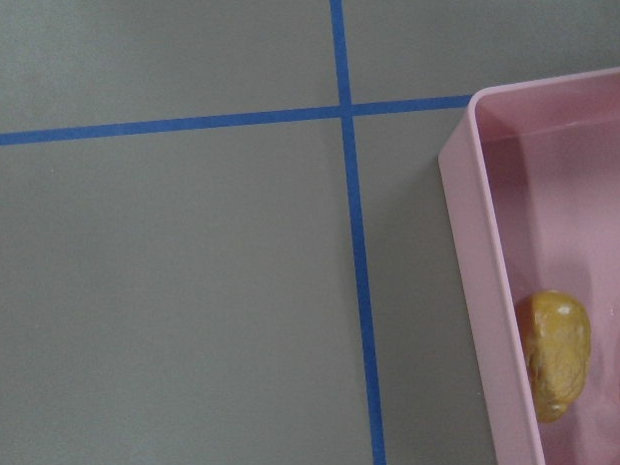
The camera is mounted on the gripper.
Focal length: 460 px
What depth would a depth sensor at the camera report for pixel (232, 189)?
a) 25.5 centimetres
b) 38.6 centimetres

b) 38.6 centimetres

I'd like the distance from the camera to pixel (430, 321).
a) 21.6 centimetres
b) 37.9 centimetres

b) 37.9 centimetres

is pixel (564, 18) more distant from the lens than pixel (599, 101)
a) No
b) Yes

b) Yes

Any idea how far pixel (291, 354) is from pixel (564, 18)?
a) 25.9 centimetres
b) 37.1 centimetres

b) 37.1 centimetres

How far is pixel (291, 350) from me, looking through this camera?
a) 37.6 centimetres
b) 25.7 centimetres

a) 37.6 centimetres

